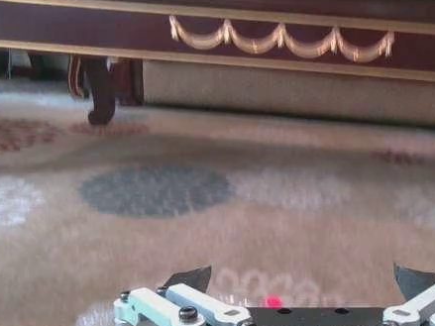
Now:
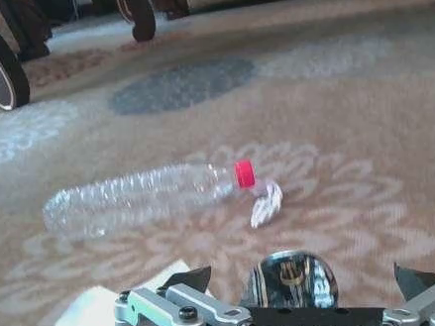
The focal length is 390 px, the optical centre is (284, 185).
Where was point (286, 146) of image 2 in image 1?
[288, 278]
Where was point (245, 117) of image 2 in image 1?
[237, 239]
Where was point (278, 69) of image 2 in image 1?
[255, 192]
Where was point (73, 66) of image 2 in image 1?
[21, 138]
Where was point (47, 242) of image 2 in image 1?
out of view
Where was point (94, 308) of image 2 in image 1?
out of view
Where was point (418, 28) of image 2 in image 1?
[368, 175]
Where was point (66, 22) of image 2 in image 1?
out of view
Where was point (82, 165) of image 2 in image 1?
[71, 268]
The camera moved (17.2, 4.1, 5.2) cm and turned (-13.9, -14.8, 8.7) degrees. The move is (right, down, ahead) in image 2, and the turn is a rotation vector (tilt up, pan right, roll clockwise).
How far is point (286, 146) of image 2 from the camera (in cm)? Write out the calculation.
In image 1: (288, 278)
Lens distortion: small
Without the rotation = (288, 278) rotated by (13.9, 14.8, -8.7) degrees = (397, 174)
Shift in x = 397 − 286 = 111 px
Pixels from centre = 397 − 284 = 113 px
Depth = (focal length × move right − pixels from centre × move ahead) / shift = (390 × 17.2 − 113 × 5.2) / 111 = (6708 − 587.6) / 111 = 6120.4 / 111 = 55.1 cm
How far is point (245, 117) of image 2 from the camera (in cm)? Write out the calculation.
In image 1: (237, 239)
Lens distortion: small
Without the rotation = (237, 239) rotated by (13.9, 14.8, -8.7) degrees = (340, 143)
Shift in x = 340 − 245 = 95 px
Pixels from centre = 340 − 284 = 56 px
Depth = (focal length × move right − pixels from centre × move ahead) / shift = (390 × 17.2 − 56 × 5.2) / 95 = (6708 − 291.2) / 95 = 6416.8 / 95 = 67.5 cm
